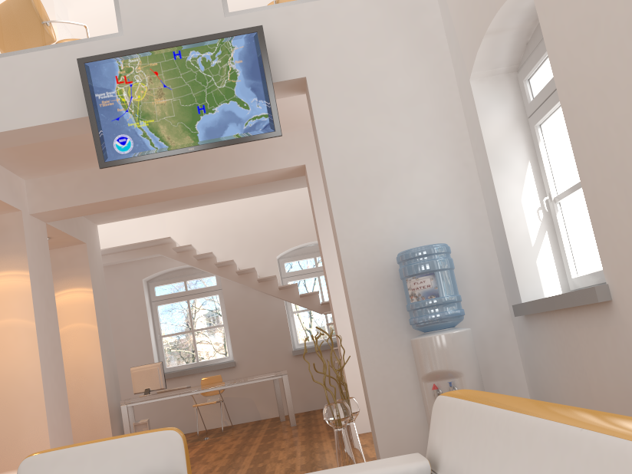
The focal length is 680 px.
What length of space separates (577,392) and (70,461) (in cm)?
288

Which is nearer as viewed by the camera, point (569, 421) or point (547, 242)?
point (569, 421)

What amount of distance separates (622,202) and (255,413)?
8807 millimetres

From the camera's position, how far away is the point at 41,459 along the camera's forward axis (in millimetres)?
3630

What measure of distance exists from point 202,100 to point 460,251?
2.20 metres

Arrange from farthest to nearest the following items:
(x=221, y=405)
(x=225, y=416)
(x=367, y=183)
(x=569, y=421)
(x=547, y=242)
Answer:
(x=225, y=416) > (x=221, y=405) > (x=367, y=183) > (x=547, y=242) > (x=569, y=421)

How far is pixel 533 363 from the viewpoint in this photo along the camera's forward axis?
4.66 metres

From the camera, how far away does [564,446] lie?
1619mm

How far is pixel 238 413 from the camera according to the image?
1100 centimetres

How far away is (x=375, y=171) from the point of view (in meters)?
5.12

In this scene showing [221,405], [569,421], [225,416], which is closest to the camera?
[569,421]

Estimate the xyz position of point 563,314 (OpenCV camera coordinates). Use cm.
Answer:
(143, 45, 399)

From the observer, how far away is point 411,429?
15.8 ft

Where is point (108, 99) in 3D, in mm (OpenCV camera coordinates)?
(-1537, -1020, 4990)

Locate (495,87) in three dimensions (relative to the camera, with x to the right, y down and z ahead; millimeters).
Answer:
(1275, -1064, 4927)

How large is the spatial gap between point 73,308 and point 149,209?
1790mm

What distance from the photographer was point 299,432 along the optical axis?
8.23 m

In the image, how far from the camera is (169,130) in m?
5.04

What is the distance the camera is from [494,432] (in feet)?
7.02

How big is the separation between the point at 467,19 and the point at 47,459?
3847mm

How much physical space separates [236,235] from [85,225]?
2716 millimetres

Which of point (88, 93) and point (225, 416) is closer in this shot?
point (88, 93)

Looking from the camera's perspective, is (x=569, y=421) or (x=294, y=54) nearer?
(x=569, y=421)
